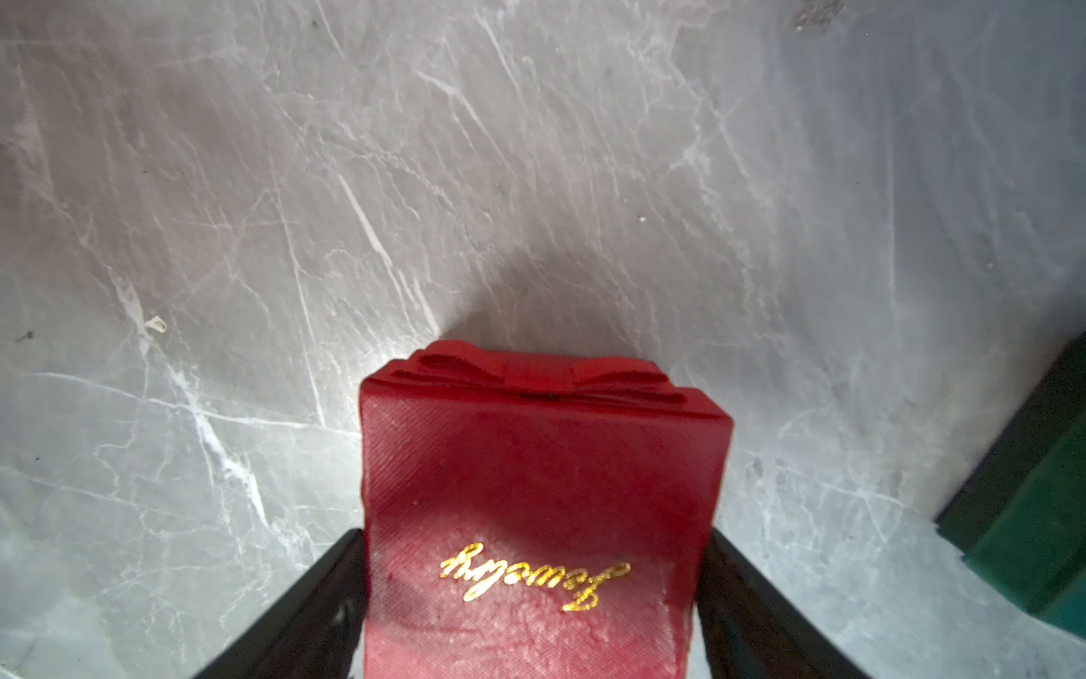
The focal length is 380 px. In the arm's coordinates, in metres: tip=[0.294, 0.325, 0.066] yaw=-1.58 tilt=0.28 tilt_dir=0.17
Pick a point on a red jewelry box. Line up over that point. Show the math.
Red jewelry box: at (544, 468)
Spot straight below the gripper: (533, 548)
Offset right in the image ≈ 0.003 m
Offset up in the image ≈ 0.025 m
Image right, in the arm's axes = (cos(yaw), sin(yaw)) = (cos(-1.58), sin(-1.58)) = (-0.009, -1.000)
Image up, in the arm's axes = (-sin(yaw), cos(yaw)) = (1.000, -0.009)
Move = offset right × image right + offset up × image up = 0.003 × (-0.009, -1.000) + 0.025 × (1.000, -0.009) = (0.025, -0.003) m
Target = tip + move = (0.294, 0.325) + (0.025, -0.003) = (0.319, 0.322) m
Length of the move = √(0.025² + (-0.003)²) = 0.025 m
Already lined up (within 0.02 m)? 0.025 ≥ 0.02, so no
